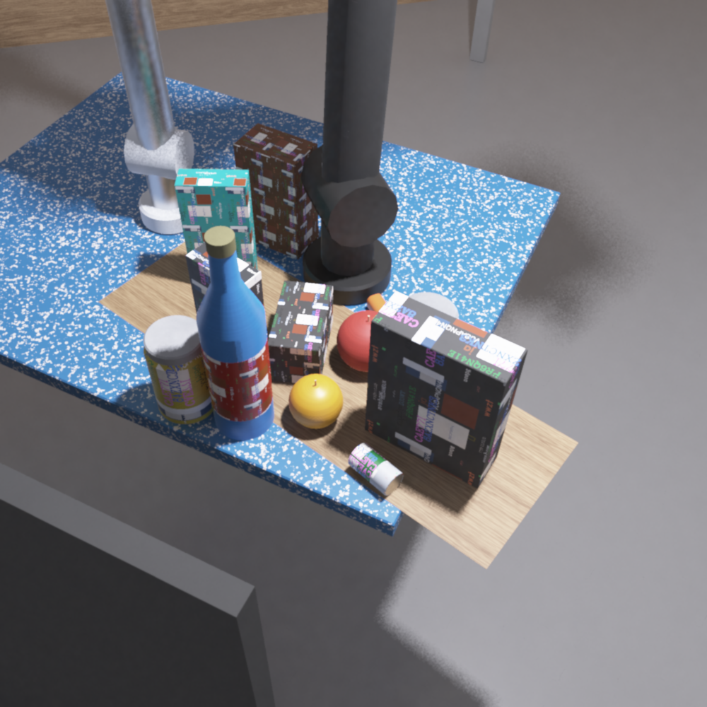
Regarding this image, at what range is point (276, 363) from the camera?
1.017 metres

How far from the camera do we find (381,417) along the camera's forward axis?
0.955 metres

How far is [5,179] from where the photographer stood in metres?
1.317

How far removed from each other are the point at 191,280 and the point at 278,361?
152 millimetres

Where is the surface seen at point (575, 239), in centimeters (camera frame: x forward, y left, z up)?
(241.6, -68.6, 35.2)

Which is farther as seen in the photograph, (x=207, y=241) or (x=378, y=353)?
(x=378, y=353)

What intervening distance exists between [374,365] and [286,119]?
0.732 meters

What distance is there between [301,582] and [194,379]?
0.867m

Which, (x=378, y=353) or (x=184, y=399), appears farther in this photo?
(x=184, y=399)

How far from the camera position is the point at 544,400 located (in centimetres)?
200.0

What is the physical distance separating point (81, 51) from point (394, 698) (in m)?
2.706

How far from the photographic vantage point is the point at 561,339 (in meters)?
2.140

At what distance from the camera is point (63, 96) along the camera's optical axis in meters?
2.882

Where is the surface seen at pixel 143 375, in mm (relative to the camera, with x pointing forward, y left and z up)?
(1046, 281, -30)

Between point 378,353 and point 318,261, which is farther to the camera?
point 318,261

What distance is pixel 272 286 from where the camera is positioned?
45.76 inches

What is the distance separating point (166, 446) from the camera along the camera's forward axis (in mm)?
1884

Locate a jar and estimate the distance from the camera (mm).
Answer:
(177,370), 910 mm
